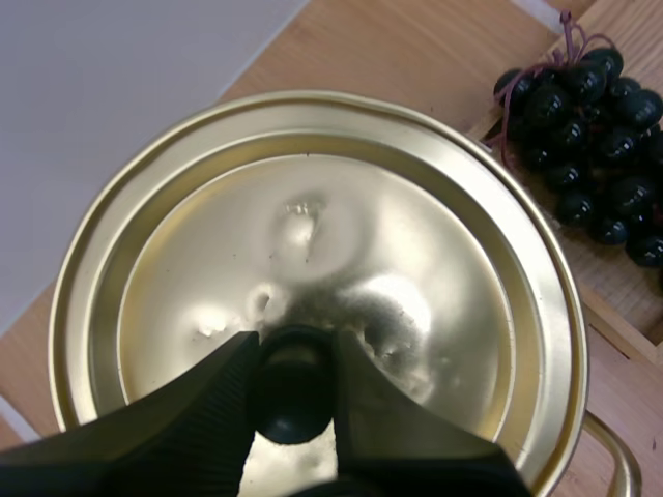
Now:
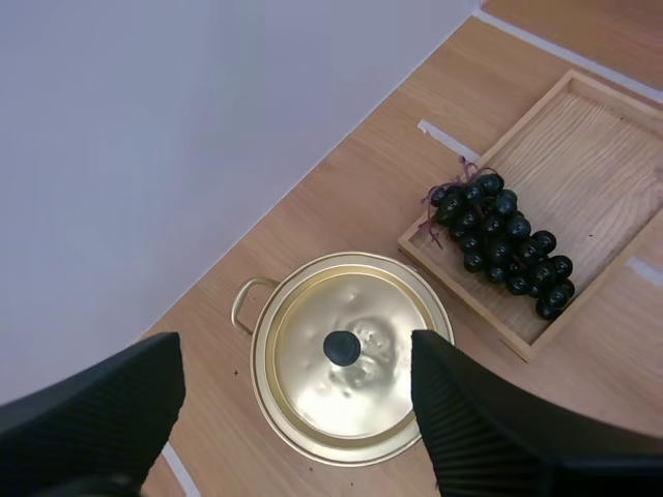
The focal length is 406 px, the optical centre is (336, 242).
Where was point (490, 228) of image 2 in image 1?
[616, 151]
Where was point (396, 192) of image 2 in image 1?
[422, 79]
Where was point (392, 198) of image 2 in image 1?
[415, 90]
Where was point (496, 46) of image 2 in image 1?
out of view
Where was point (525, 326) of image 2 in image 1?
[637, 307]
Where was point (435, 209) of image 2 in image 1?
[498, 112]
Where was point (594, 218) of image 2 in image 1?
out of view
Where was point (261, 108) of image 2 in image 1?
out of view
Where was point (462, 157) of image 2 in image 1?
[535, 19]
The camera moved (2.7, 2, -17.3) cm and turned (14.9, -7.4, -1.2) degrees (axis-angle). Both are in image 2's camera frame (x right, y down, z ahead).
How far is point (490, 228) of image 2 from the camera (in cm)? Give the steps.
Same point in image 1: (616, 151)
Lens distortion: small
Without the rotation = (616, 151) rotated by (-14.9, 7.4, 1.2) degrees = (694, 261)
Parallax in x = 694 - 490 = 204 px
Pixels from centre = 694 - 336 = 358 px
Depth = (focal length * move right - pixels from centre * move ahead) / parallax = (406 * 2.7 - 358 * (-17.3)) / 204 = (1096.2 - (-6193.4)) / 204 = 7289.6 / 204 = 35.7 cm
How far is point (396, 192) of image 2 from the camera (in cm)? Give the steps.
Same point in image 1: (422, 79)
Lens distortion: small
Without the rotation = (422, 79) rotated by (-14.9, 7.4, 1.2) degrees = (473, 191)
Parallax in x = 473 - 396 = 77 px
Pixels from centre = 473 - 336 = 137 px
Depth = (focal length * move right - pixels from centre * move ahead) / parallax = (406 * 2.7 - 137 * (-17.3)) / 77 = (1096.2 - (-2370.1)) / 77 = 3466.3 / 77 = 45.0 cm
